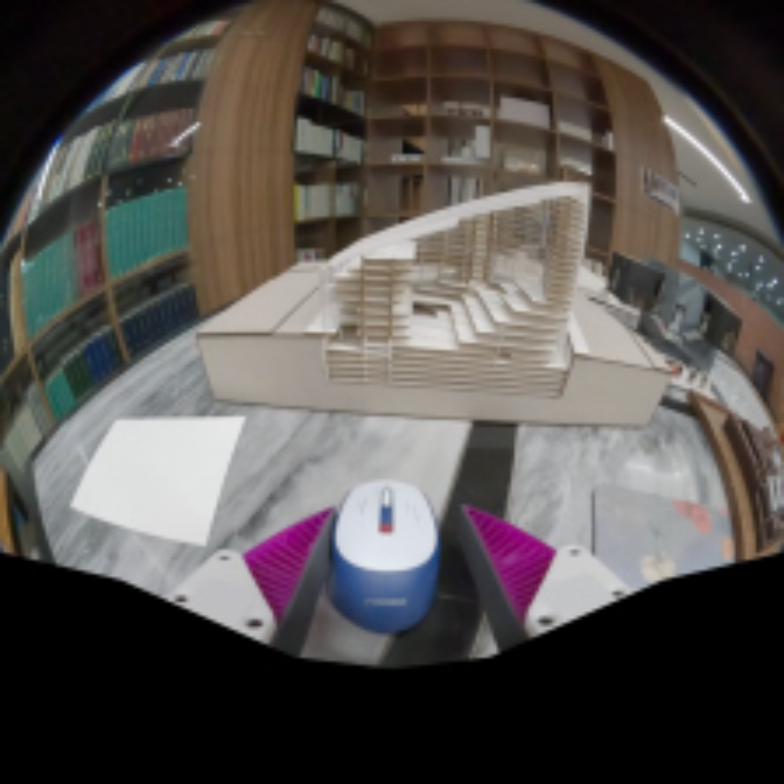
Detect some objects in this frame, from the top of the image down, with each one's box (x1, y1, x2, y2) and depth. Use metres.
- white architectural model: [200, 182, 668, 424], 0.292 m
- teal book: [154, 192, 172, 256], 0.852 m
- black computer monitor: [609, 252, 665, 312], 0.434 m

